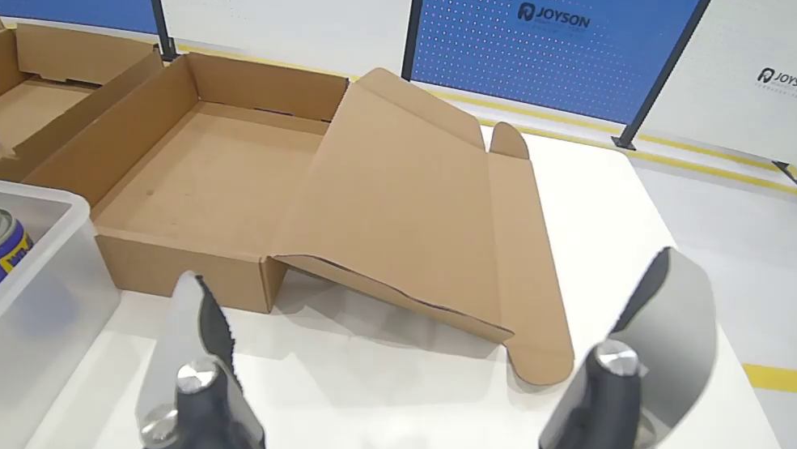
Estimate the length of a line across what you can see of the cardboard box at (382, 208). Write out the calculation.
Real size ≈ 48.0 cm
Edges: (75, 137), (548, 247)
Apparent size = √((548 − 75)² + (247 − 137)²) = 486 px
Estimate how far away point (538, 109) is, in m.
2.46
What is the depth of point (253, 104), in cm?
51.9
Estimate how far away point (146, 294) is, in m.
0.31
